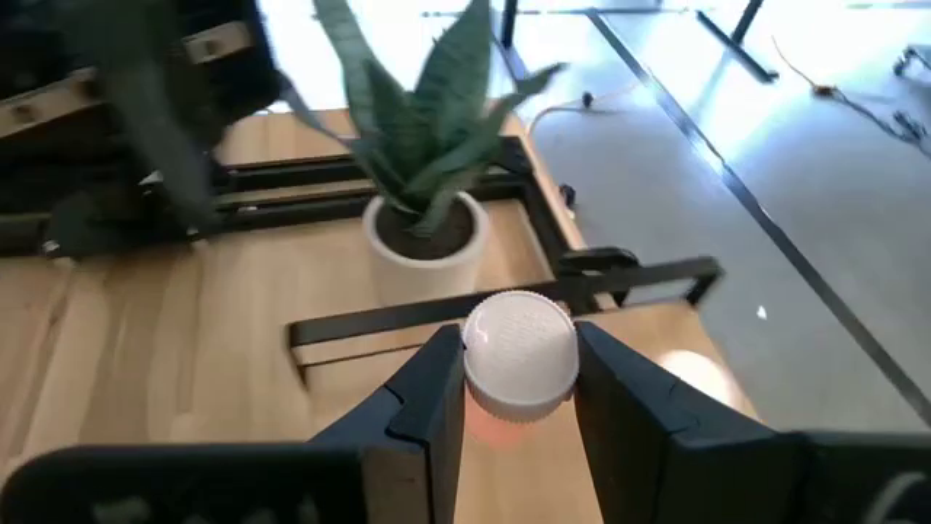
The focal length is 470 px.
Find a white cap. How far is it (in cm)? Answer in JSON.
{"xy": [518, 347], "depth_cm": 10.2}
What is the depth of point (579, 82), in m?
2.316
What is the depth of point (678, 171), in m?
1.954
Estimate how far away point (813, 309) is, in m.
1.555
